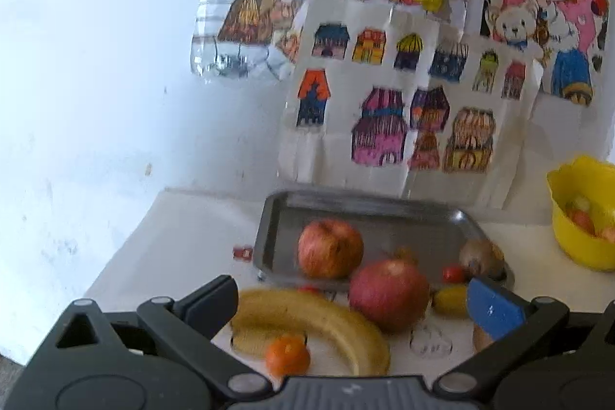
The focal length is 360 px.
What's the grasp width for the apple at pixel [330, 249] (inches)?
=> 2.6 in.
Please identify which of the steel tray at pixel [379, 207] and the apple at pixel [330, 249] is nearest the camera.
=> The apple.
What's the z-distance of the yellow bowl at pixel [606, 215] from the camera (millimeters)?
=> 537 mm.
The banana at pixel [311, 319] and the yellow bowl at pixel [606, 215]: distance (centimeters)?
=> 56.8 cm.
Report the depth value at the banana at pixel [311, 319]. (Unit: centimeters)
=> 27.3 cm.
